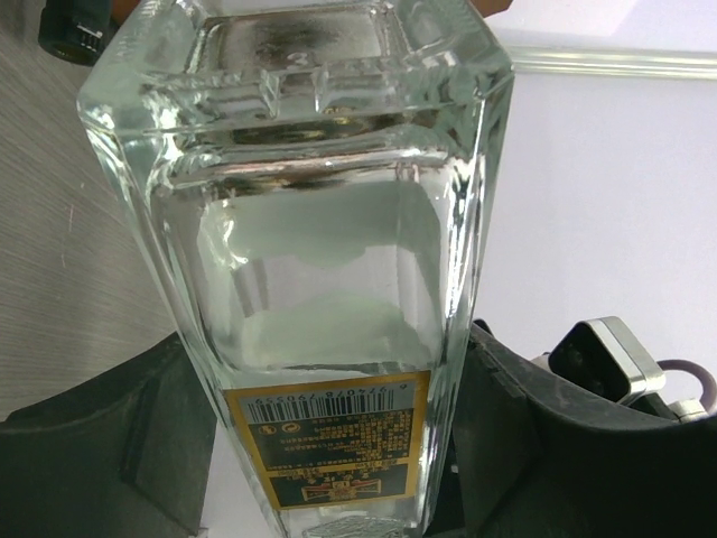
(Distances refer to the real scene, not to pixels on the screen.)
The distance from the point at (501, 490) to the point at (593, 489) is 40 mm.
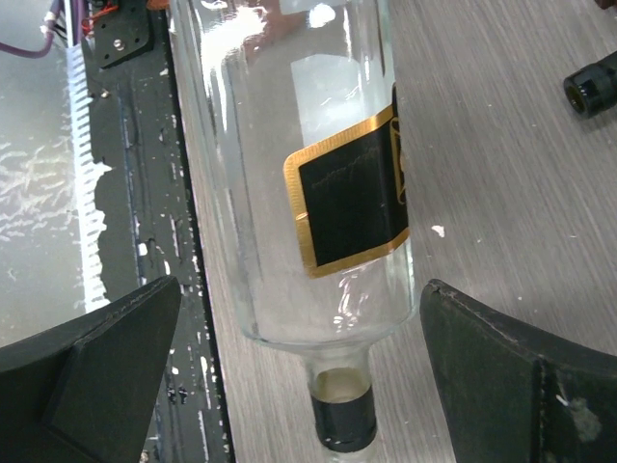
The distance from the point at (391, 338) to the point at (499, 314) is 192 mm.
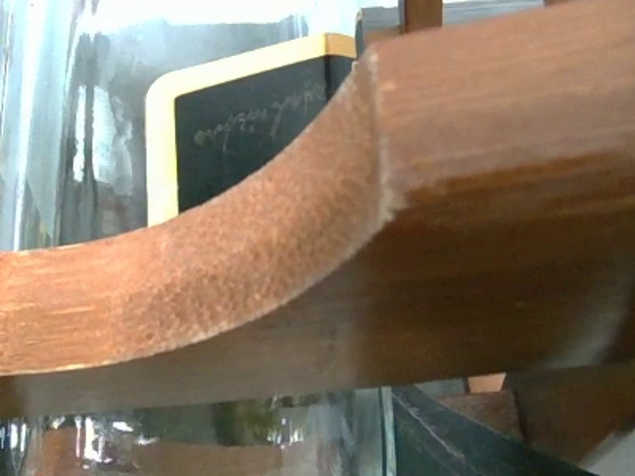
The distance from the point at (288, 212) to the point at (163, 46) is 55 mm.
